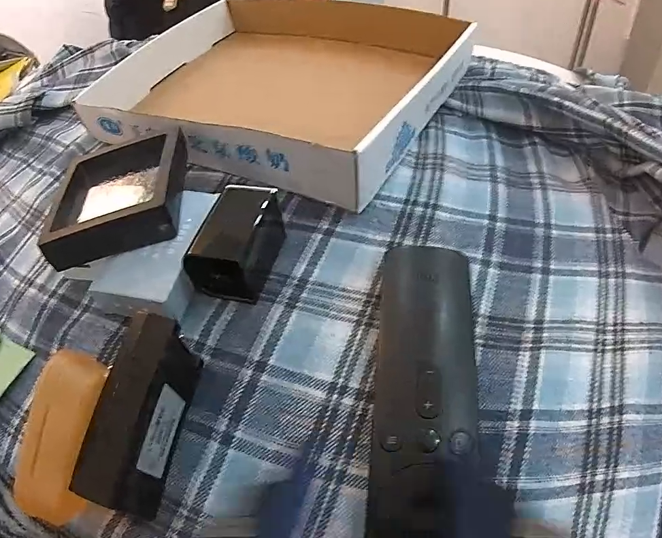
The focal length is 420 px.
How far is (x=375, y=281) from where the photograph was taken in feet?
0.591

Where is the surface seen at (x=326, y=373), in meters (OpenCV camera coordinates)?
(-0.002, 0.039, 0.156)

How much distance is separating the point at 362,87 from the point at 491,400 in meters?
0.227

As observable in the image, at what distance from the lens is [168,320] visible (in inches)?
5.44

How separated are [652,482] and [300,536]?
0.452 ft

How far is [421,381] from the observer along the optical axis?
0.132 m

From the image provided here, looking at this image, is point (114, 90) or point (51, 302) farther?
point (114, 90)

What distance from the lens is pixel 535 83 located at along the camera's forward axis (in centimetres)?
24.6

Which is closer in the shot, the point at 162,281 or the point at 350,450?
the point at 350,450

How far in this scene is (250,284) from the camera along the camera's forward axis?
0.551ft

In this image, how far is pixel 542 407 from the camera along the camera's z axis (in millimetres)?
137

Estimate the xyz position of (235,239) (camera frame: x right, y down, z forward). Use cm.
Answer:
(-3.8, -1.2, 16.2)

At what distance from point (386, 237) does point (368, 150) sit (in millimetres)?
42

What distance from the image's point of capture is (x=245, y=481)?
0.432 ft

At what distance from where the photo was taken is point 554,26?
1.194 meters

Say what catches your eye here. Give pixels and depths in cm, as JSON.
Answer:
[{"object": "black remote", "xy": [423, 432], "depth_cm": 12.0}, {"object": "flat black block", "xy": [139, 418], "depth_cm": 11.8}, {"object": "orange case", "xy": [54, 432], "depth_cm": 10.3}, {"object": "black charger", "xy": [234, 251], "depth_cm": 15.8}, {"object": "open cardboard box", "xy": [413, 112], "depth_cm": 20.6}]

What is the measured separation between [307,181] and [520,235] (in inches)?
4.24
